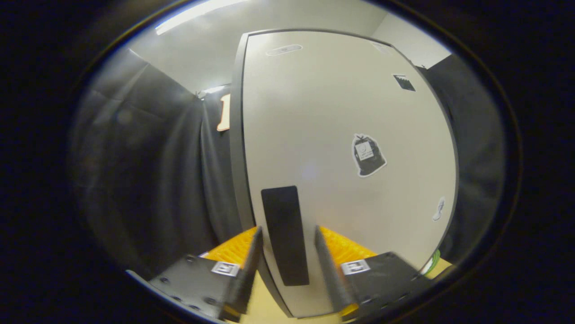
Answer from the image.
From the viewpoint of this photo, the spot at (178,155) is 0.565 meters away.
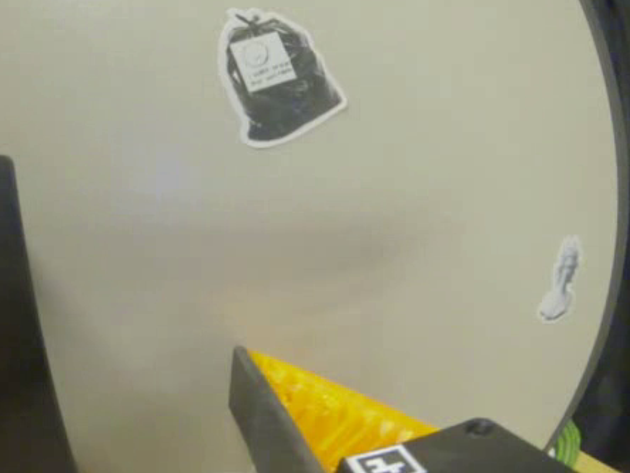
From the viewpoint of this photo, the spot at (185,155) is 0.145 meters away.
